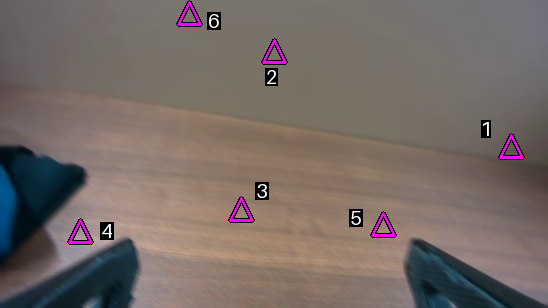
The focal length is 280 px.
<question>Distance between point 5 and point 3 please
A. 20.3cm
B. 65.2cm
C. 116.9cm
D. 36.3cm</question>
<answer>A</answer>
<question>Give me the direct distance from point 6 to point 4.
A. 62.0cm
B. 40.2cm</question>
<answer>B</answer>
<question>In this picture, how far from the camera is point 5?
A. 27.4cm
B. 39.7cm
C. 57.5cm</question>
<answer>B</answer>
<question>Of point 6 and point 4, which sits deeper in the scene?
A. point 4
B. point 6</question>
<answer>B</answer>
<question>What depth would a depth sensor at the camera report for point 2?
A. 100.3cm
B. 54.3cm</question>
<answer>B</answer>
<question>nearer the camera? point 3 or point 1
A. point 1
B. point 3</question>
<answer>B</answer>
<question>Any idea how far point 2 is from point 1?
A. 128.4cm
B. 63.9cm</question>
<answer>B</answer>
